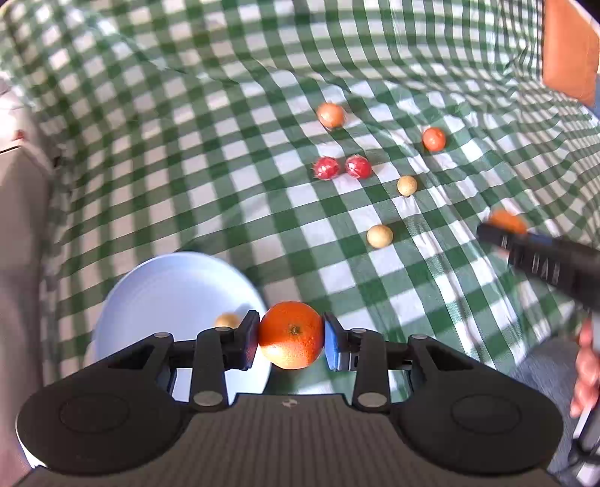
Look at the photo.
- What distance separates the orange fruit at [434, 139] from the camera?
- 35.8 centimetres
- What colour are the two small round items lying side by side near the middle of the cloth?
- They are red with some whitish patches.
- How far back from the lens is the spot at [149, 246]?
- 31.9 centimetres
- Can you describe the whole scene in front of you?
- My gripper is holding a round orange fruit above a checked cloth, with a pale round plate beneath it to the left. Several small round items, some orange, some red and some yellowish-brown, are scattered across the cloth. At the right edge, part of another dark device and someone's fingers are visible.
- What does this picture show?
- It shows my black gripper holding an orange fruit near a plate on a checked cloth, with other small round items spread around.
